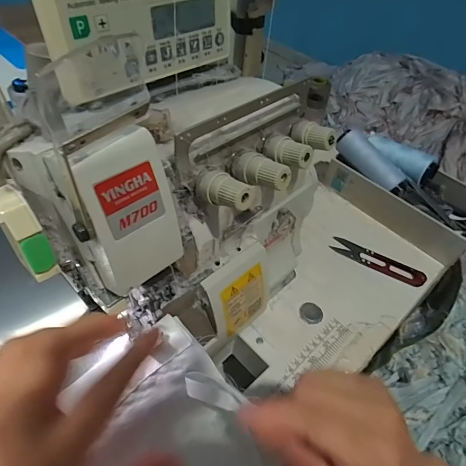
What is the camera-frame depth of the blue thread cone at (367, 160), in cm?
49.3
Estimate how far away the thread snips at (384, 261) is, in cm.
45.7
